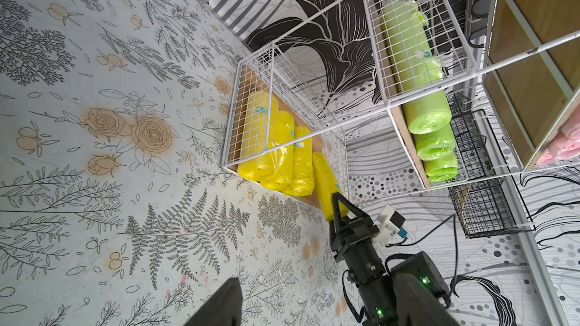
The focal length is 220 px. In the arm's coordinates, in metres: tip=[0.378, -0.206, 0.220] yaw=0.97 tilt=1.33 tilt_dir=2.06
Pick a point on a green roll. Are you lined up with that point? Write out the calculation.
Green roll: pixel (435, 143)
Going straight down, the gripper lands at: (89, 297)
Error right in the picture: about 0.176 m
Error up in the picture: about 0.159 m
Picture right, in the arm's axes = (cos(yaw), sin(yaw)) = (cos(0.97), sin(0.97)) = (0.565, 0.825)
Picture up, in the arm's axes = (-sin(yaw), cos(yaw)) = (-0.825, 0.565)
Move = error right * picture right + error up * picture up = 0.176 * (0.565, 0.825) + 0.159 * (-0.825, 0.565) = (-0.032, 0.235) m
New position = tip + move = (0.378, -0.206) + (-0.032, 0.235) = (0.346, 0.029) m
Length of the move = sqrt((-0.032)^2 + 0.235^2) = 0.237 m
Lined up (within 0.02 m)? 0.237 >= 0.02, so no
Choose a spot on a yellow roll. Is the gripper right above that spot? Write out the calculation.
Yellow roll: pixel (327, 185)
Going straight down, the gripper lands at: (89, 297)
Error right in the picture: about 0.277 m
Error up in the picture: about 0.196 m
Picture right, in the arm's axes = (cos(yaw), sin(yaw)) = (cos(0.97), sin(0.97)) = (0.565, 0.825)
Picture up, in the arm's axes = (-sin(yaw), cos(yaw)) = (-0.825, 0.565)
Move = error right * picture right + error up * picture up = 0.277 * (0.565, 0.825) + 0.196 * (-0.825, 0.565) = (-0.005, 0.339) m
New position = tip + move = (0.378, -0.206) + (-0.005, 0.339) = (0.373, 0.133) m
Length of the move = sqrt((-0.005)^2 + 0.339^2) = 0.339 m
Lined up (within 0.02 m)? 0.339 >= 0.02, so no
